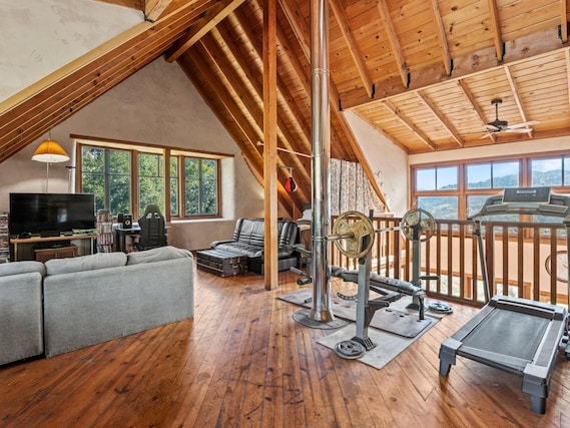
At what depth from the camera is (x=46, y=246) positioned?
548cm

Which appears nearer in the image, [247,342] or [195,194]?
[247,342]

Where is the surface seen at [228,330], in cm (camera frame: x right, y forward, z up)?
(-53, 300, -109)

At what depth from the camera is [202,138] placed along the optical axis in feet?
24.9

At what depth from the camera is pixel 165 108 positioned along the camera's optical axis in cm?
704

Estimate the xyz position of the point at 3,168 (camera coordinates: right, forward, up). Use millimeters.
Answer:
(-4657, 5330, 747)

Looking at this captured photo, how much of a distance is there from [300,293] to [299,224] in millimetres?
2054

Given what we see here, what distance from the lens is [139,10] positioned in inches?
110

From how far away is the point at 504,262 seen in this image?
11.6 feet

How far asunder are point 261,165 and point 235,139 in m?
0.93

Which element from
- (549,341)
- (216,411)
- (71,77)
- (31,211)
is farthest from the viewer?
(31,211)

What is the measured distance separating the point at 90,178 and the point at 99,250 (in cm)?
149

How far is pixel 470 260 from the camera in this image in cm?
710

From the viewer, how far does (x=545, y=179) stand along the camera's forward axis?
21.4ft

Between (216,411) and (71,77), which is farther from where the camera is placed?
(71,77)

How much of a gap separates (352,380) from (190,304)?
1.82 meters

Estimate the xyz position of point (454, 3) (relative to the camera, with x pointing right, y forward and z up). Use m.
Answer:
(2.07, 3.88, 2.57)

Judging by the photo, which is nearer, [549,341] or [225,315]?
[549,341]

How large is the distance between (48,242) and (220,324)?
4194mm

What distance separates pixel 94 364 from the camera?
2.37 meters

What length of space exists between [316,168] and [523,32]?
317 centimetres

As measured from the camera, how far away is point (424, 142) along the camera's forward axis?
769 cm

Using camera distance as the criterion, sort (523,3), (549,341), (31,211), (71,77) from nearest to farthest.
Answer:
(549,341), (71,77), (523,3), (31,211)
